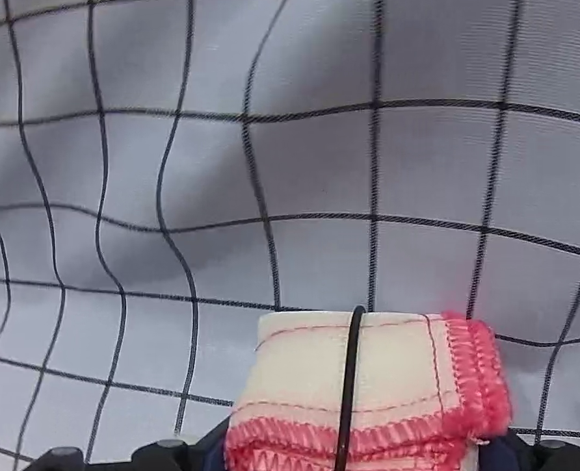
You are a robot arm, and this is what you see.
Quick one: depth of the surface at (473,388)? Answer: 3.8 inches
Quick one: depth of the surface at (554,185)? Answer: 4.0 inches
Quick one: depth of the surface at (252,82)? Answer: 4.2 inches
